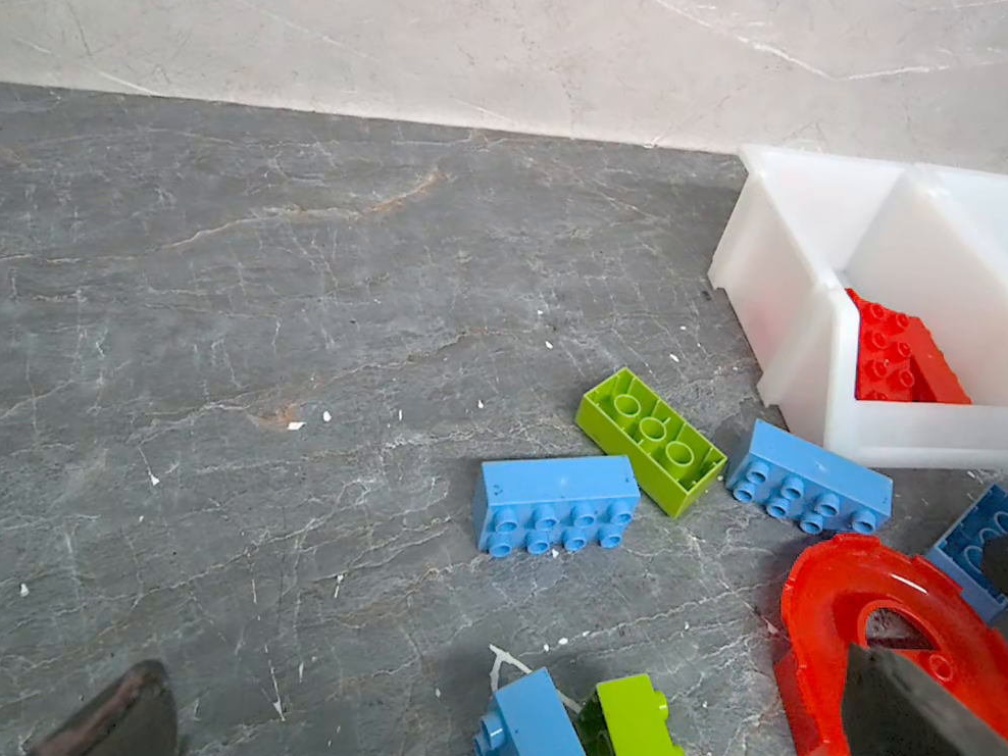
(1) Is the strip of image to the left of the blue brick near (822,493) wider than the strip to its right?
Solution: Yes
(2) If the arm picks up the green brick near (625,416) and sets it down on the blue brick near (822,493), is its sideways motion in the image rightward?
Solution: Yes
